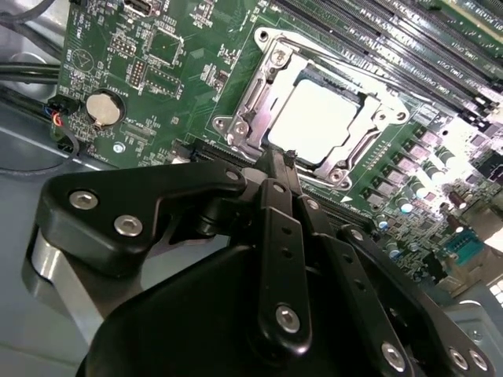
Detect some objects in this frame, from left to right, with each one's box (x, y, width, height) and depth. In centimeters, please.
- black cable: [0, 20, 63, 40]; 18.3 cm
- black cable: [0, 72, 58, 13]; 19.0 cm
- black cable: [0, 126, 79, 52]; 18.1 cm
- black cable: [0, 62, 60, 13]; 18.6 cm
- black cable: [0, 96, 51, 27]; 20.7 cm
- green motherboard: [57, 0, 446, 271]; 17.6 cm
- black memory slot: [274, 0, 189, 112]; 17.2 cm
- black memory slot: [340, 0, 152, 86]; 16.8 cm
- cylindrical capacitor: [376, 214, 13, 16]; 22.1 cm
- cylindrical capacitor: [385, 240, 15, 18]; 23.8 cm
- cylindrical capacitor: [396, 196, 17, 18]; 21.2 cm
- cylindrical capacitor: [410, 180, 19, 19]; 20.4 cm
- cylindrical capacitor: [425, 166, 20, 18]; 19.9 cm
- cylindrical capacitor: [438, 151, 21, 18]; 19.3 cm
- cylindrical capacitor: [446, 214, 18, 19]; 21.8 cm
- cylindrical capacitor: [448, 191, 20, 19]; 21.1 cm

